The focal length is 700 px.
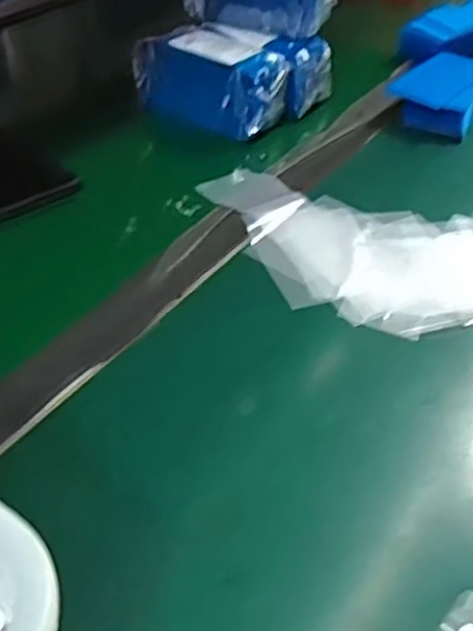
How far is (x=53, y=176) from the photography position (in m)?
0.552

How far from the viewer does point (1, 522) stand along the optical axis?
0.248 metres

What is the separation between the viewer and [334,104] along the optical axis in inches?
33.83

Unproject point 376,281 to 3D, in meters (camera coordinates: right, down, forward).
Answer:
(0.097, -0.023, 0.481)

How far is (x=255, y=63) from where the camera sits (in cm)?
61.8

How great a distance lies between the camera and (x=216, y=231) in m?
0.513

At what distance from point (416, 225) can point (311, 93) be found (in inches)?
7.81

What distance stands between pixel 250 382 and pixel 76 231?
0.197 m

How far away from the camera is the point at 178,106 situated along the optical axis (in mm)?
649

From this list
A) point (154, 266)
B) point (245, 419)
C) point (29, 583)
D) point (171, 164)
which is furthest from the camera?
point (171, 164)

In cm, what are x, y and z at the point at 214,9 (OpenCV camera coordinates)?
(-2.0, -28.2, 67.3)

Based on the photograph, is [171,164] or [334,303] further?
[171,164]

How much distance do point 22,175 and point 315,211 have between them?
228mm

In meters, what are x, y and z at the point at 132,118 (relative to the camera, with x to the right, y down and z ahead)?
(-0.098, -0.185, 0.683)

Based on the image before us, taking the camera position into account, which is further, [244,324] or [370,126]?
[370,126]

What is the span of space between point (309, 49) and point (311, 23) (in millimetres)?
23

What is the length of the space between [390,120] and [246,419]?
0.379 metres

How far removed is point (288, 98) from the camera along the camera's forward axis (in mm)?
647

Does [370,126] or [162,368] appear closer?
[162,368]

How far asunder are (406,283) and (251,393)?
152 mm

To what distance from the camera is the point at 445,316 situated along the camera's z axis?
0.461m

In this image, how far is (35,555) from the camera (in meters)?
0.236

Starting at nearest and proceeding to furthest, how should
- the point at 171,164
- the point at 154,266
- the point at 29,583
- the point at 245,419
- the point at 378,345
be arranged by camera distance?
the point at 29,583 → the point at 245,419 → the point at 378,345 → the point at 154,266 → the point at 171,164
